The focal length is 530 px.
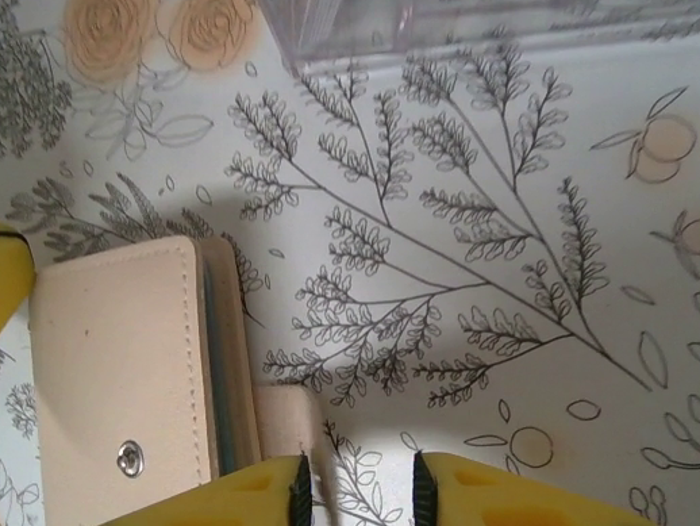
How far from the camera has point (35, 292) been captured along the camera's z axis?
156 millimetres

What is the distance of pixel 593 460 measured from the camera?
0.355 ft

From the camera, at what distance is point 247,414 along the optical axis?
13.7cm

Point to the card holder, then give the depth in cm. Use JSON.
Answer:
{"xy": [125, 360], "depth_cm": 13.1}

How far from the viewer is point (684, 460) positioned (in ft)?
0.333

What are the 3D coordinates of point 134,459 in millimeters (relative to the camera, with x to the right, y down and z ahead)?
(-53, 48, 128)

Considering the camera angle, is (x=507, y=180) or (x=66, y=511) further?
(x=66, y=511)

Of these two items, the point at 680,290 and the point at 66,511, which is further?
the point at 66,511

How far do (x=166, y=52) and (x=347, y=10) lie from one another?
2.34 inches

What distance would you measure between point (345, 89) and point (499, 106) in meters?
0.039

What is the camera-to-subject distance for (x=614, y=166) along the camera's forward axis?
108 millimetres

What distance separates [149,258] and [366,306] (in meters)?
0.055

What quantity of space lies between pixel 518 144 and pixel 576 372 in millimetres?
51

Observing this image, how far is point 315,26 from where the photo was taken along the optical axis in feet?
0.449

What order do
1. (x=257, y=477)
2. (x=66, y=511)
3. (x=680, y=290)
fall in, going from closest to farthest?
(x=257, y=477)
(x=680, y=290)
(x=66, y=511)

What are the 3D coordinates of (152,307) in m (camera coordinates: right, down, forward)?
(-0.048, 0.011, 0.128)

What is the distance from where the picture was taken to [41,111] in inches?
7.07

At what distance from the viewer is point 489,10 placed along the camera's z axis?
0.117 m
